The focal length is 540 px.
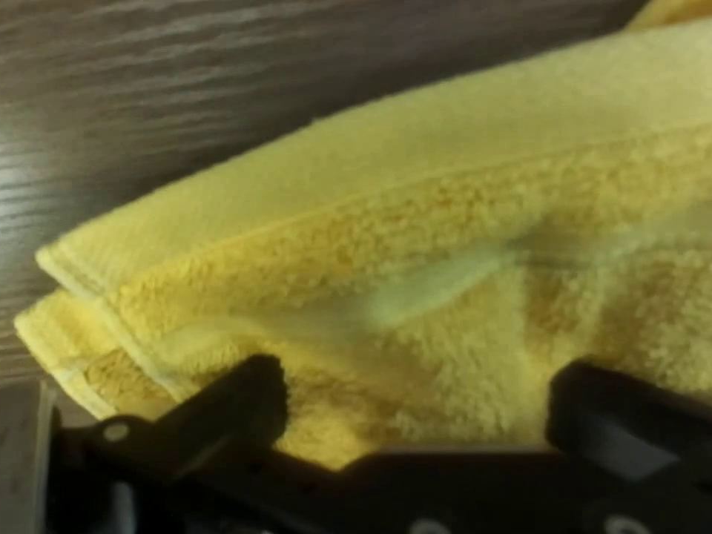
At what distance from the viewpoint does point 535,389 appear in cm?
13.7

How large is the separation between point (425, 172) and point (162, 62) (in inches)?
2.33

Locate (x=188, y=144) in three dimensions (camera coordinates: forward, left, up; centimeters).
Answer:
(11.8, 3.7, 2.7)

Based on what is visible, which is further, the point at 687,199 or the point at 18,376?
the point at 18,376

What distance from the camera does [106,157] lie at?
12.0 centimetres

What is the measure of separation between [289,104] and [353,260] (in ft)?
0.12

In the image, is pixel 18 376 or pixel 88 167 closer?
pixel 88 167

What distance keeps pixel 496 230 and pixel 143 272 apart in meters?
0.08

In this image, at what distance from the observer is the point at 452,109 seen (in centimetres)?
11.2

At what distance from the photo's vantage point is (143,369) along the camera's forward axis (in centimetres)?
13.0

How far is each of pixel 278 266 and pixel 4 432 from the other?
0.06 m

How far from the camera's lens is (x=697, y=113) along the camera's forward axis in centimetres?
11.1

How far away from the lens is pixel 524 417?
0.457 ft

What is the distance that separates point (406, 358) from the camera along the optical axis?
13.2 cm

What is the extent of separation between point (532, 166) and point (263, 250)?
0.192 ft

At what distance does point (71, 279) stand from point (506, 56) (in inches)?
4.14

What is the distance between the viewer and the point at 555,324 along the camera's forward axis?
0.13 metres

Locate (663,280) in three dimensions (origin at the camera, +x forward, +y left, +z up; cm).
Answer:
(12.7, -6.8, -0.3)

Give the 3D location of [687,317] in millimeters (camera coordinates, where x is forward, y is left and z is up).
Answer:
(129, -74, -11)

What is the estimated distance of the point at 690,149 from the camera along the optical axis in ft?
0.37
